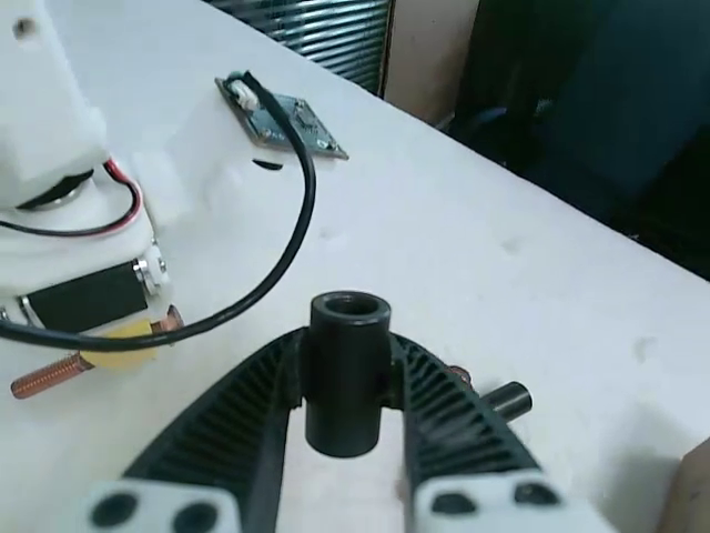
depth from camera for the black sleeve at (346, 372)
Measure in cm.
The camera sees the black sleeve at (346, 372) at a depth of 11.8 cm.
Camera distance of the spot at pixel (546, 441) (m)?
From the viewpoint of this photo, the spot at pixel (546, 441) is 0.276 m away.
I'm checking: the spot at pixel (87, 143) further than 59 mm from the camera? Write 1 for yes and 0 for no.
1
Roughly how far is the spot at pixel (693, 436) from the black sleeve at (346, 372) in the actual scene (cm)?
The Euclidean distance from the spot at pixel (693, 436) to the black sleeve at (346, 372) measures 28.3 cm.
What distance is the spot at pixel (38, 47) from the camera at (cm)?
The z-distance from the camera to the spot at pixel (38, 47) is 10.2 cm.
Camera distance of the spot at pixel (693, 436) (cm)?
From the viewpoint of this photo, the spot at pixel (693, 436) is 30.1 cm away.
